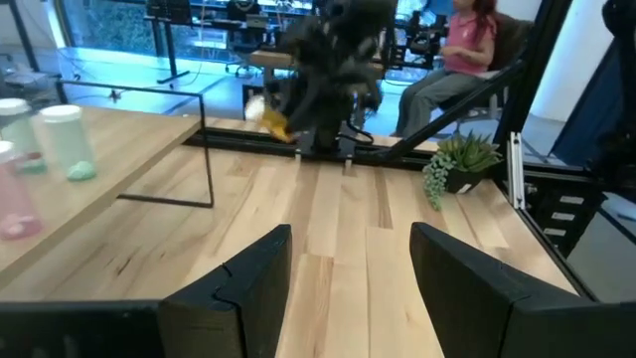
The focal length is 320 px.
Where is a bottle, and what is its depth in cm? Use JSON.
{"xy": [63, 115], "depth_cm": 26.4}
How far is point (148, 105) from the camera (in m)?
3.162
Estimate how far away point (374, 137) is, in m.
0.808
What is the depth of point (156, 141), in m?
0.376
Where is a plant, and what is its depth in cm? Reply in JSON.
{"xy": [467, 153], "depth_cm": 57.3}
